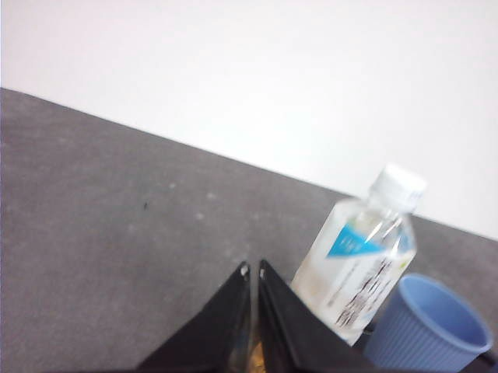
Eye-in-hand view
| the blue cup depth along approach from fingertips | 12 centimeters |
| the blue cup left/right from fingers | 14 centimeters to the right |
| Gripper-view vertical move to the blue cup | down |
